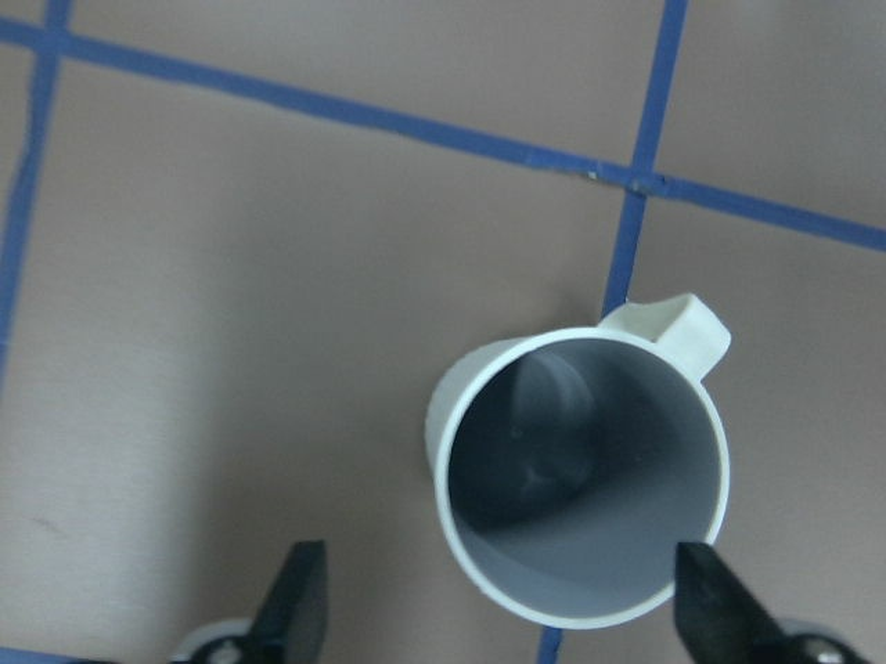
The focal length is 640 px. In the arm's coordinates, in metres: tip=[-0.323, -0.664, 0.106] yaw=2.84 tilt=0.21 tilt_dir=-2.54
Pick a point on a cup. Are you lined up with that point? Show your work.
Cup: at (576, 439)
Where the gripper would land: (446, 488)
Error right in the image ≈ 0.055 m
Error up in the image ≈ 0.018 m
Image right, in the arm's axes = (cos(yaw), sin(yaw)) = (cos(2.84), sin(2.84)) = (-0.955, 0.297)
Image up, in the arm's axes = (-sin(yaw), cos(yaw)) = (-0.297, -0.955)
Move = error right × image right + error up × image up = 0.055 × (-0.955, 0.297) + 0.018 × (-0.297, -0.955) = (-0.058, -0.001) m
New position = tip + move = (-0.323, -0.664) + (-0.058, -0.001) = (-0.381, -0.665) m
Length of the move = √((-0.058)² + (-0.001)²) = 0.058 m
Lined up (within 0.02 m)? 0.058 ≥ 0.02, so no
